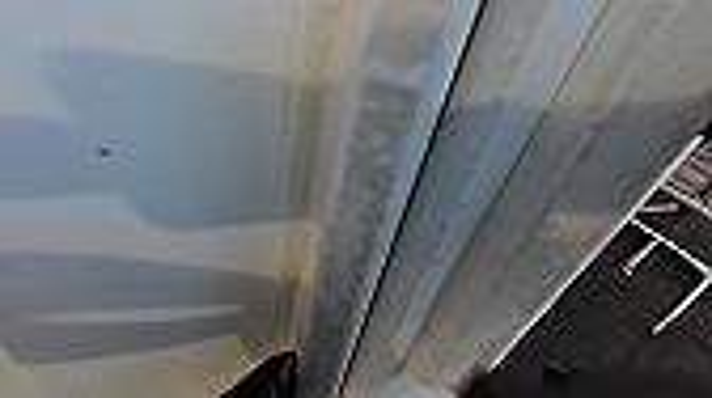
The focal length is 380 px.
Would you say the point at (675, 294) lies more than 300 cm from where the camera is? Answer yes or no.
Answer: No.
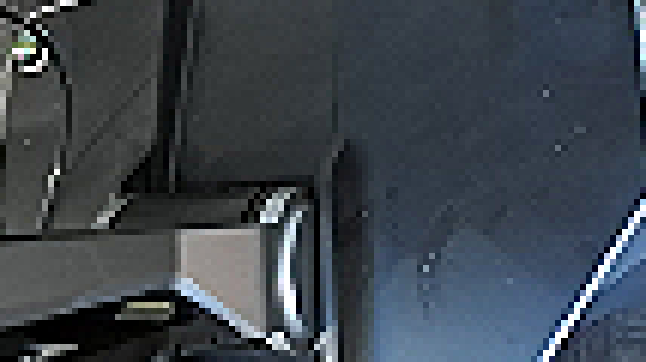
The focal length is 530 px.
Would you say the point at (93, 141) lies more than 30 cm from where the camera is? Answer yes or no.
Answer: Yes.
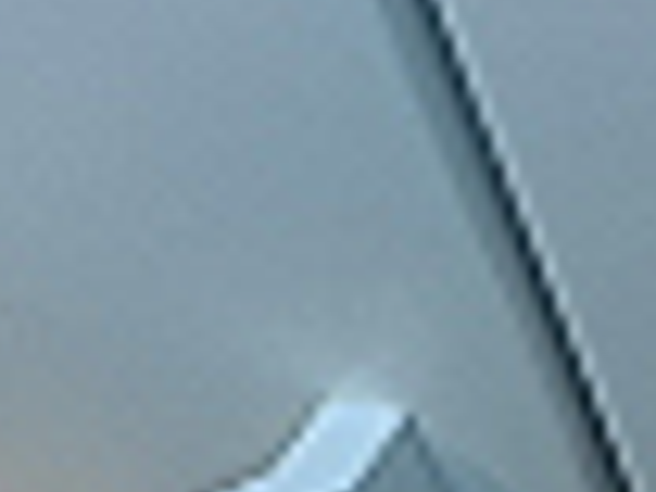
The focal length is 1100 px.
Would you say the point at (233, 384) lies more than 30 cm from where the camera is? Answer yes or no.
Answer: No.
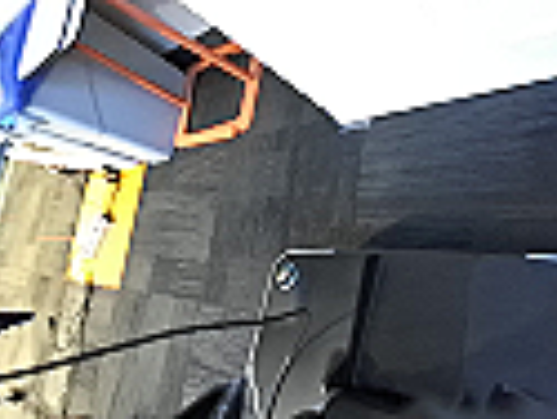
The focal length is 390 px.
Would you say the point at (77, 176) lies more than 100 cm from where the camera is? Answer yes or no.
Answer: Yes.
